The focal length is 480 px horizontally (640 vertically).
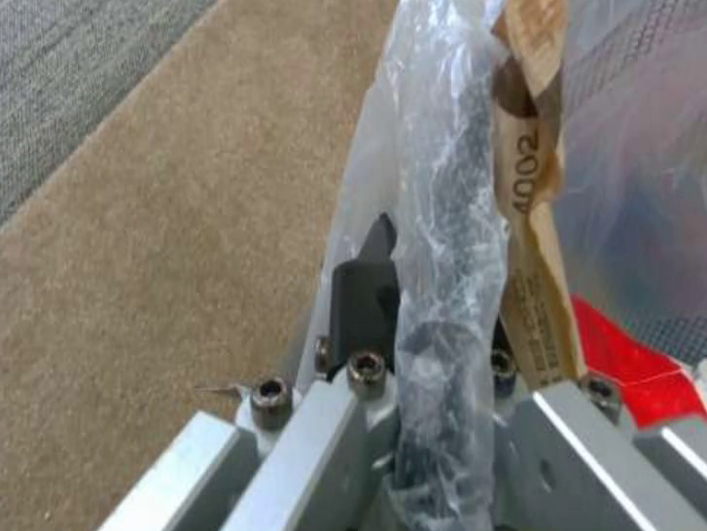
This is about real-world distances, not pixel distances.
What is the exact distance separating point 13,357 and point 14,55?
265 mm

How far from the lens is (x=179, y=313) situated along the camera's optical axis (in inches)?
15.95

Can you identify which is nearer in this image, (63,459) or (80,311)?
(63,459)

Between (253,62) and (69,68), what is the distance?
0.632ft

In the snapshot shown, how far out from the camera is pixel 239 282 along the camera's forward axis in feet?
1.411

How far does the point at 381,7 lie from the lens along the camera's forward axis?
2.142 ft

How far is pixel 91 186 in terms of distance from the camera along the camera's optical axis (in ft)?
1.441

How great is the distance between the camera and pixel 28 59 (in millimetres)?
487

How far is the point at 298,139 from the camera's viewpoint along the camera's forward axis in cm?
51.8

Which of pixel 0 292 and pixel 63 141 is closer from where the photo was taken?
pixel 0 292

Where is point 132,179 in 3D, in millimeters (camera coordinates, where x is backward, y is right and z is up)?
(-451, -211, 62)

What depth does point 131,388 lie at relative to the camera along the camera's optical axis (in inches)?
14.59

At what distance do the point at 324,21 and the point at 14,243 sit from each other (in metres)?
0.398

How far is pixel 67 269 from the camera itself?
40.1 cm

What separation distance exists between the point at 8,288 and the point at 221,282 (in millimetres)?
168

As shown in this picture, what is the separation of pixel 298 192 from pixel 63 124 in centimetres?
23.5

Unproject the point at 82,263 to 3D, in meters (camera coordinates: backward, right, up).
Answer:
(-0.406, -0.234, 0.002)

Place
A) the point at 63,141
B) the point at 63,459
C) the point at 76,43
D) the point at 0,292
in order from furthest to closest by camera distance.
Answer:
the point at 76,43
the point at 63,141
the point at 0,292
the point at 63,459

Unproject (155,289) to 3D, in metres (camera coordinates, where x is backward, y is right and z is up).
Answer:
(-0.410, -0.172, -0.015)

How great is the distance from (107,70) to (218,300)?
0.246 metres

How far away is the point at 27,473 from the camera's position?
1.085ft

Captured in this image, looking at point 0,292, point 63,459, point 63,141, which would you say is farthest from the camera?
point 63,141
